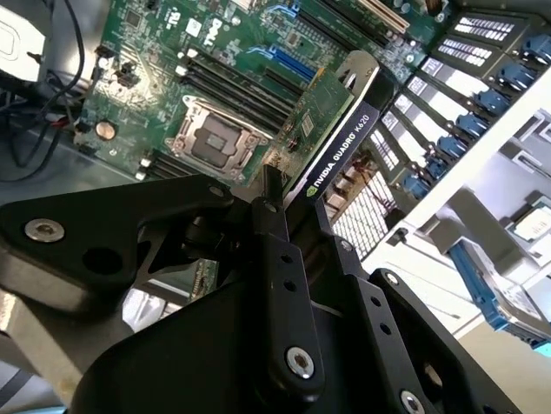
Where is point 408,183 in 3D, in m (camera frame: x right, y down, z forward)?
(0.110, -0.019, 0.286)

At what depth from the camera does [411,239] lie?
0.492 metres

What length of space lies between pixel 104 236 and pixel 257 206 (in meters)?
0.052

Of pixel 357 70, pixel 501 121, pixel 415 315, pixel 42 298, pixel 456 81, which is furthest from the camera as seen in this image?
pixel 456 81

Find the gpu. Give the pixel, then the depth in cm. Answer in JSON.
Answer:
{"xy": [341, 154], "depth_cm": 12.7}

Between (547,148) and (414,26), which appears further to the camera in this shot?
(547,148)

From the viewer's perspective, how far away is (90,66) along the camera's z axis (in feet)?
1.159

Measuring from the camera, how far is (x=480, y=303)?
37.5cm

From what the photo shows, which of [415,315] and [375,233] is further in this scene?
[375,233]

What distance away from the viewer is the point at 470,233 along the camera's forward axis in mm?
401

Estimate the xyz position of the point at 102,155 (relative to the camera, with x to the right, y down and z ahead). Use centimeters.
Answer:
(-20.3, -6.1, 40.1)

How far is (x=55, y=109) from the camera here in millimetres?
376

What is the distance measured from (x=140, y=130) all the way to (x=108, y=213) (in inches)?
13.37

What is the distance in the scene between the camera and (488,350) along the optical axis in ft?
6.729

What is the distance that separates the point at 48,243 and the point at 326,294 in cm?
7.4

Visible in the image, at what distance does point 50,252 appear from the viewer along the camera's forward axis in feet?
0.202

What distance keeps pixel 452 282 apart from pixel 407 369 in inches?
21.14

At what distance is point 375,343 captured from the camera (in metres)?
0.074
